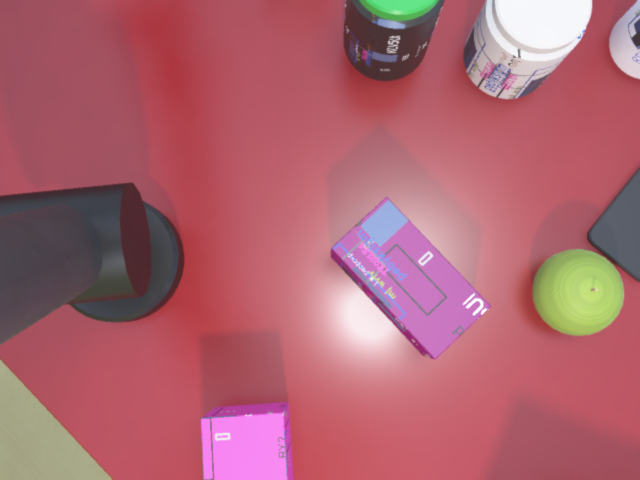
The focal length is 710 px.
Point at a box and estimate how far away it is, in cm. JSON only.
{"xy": [408, 279], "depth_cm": 58.2}
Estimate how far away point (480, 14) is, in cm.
60.9
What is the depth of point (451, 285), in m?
0.58
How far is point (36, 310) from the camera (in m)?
0.38
